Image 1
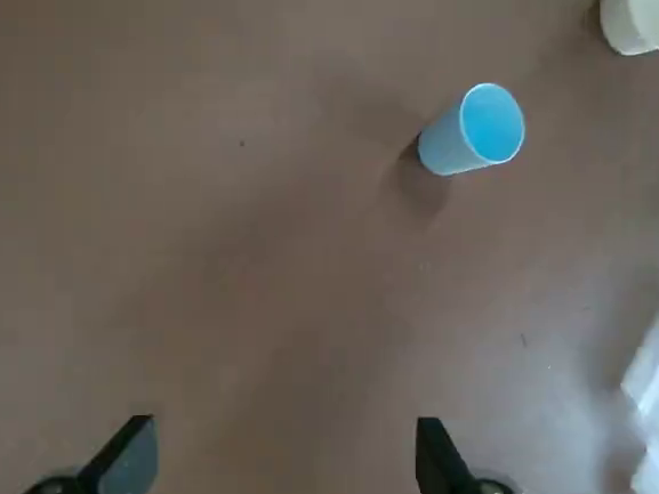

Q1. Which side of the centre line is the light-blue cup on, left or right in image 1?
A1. right

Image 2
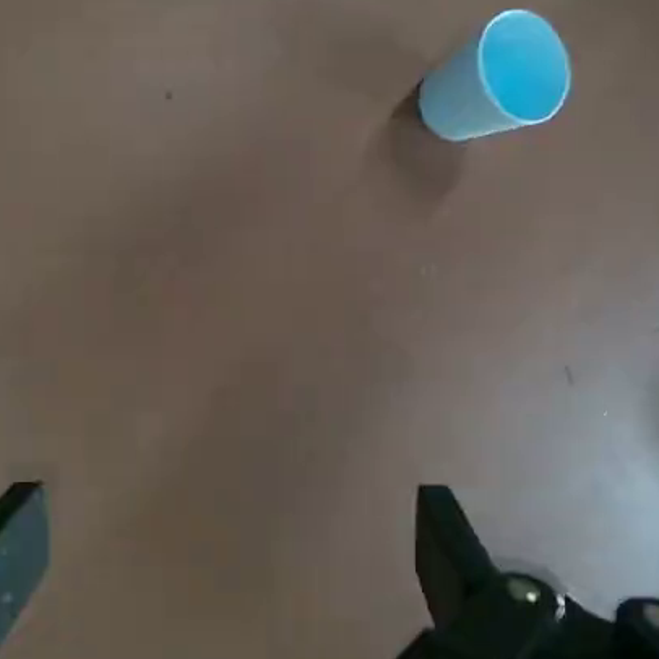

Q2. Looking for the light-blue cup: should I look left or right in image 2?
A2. right

